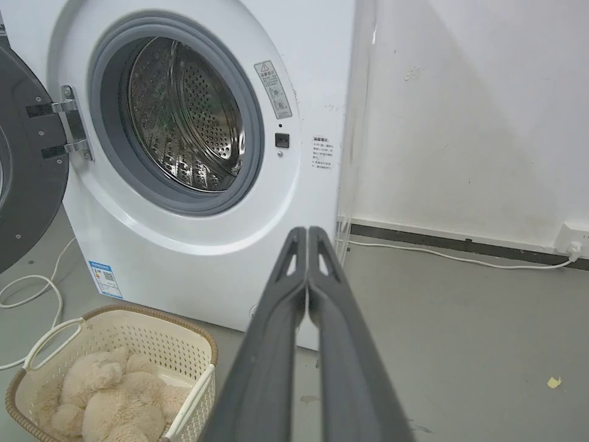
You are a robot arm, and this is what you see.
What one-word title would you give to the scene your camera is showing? Laundry
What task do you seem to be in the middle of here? I seem to be moving a plush toy between a basket and a washing machine.
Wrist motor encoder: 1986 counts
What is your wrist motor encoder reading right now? 1986 counts
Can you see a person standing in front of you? No, there is no person in view.
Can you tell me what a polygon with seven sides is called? A polygon with seven sides is called a heptagon.
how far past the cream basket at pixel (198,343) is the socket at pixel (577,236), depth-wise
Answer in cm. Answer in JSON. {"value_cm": 27.8}
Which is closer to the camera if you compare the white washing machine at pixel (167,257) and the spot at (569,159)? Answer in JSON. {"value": "white washing machine at pixel (167,257)"}
